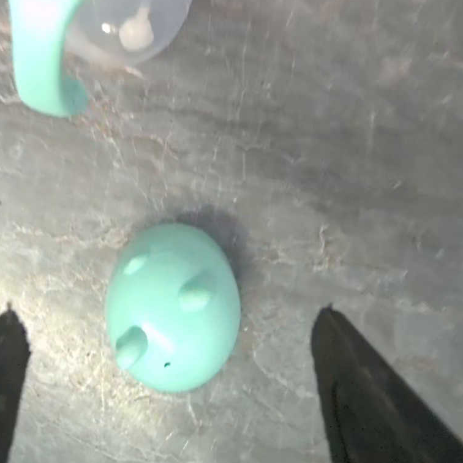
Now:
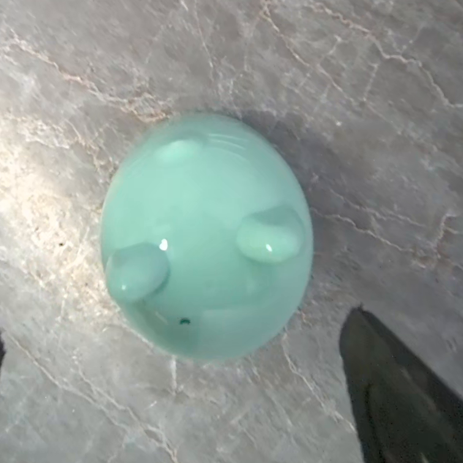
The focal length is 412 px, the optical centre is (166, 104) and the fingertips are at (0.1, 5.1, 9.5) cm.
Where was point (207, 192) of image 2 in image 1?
[155, 284]
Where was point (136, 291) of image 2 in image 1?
[133, 358]
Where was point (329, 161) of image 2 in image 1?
[239, 225]
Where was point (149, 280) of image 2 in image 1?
[138, 349]
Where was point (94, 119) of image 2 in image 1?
[83, 259]
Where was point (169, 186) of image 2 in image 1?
[134, 289]
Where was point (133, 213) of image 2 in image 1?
[120, 311]
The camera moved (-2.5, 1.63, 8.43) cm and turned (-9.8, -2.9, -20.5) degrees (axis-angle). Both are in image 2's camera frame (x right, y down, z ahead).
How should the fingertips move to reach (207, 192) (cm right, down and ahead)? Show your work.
In image 1: (155, 284)
Lens distortion: small, but non-square pixels can throw off triangulation
Depth by eye ~ 10.4 cm
Right of the camera = (x - centre x) * depth / focal length = (207 - 166) * 10.4 / 412 = 1.0 cm
Down from the camera = (y - centre y) * depth / focal length = (192 - 104) * 10.4 / 412 = 2.2 cm
Offset = (right, down, depth) - fingertips = (1.0, 2.2, 10.4) - (0.1, 5.1, 9.5) = (0.9, -2.9, 0.9) cm
Would closing now pinch that exact spot? no
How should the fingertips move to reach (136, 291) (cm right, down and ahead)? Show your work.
In image 1: (133, 358)
Lens distortion: small, but non-square pixels can throw off triangulation
Depth by eye ~ 9.8 cm
Right of the camera ~ -0.7 cm
Down from the camera ~ 4.1 cm
Offset = (right, down, depth) - fingertips = (-0.7, 4.1, 9.8) - (0.1, 5.1, 9.5) = (-0.8, -1.0, 0.3) cm
Would closing now pinch that exact spot? maybe
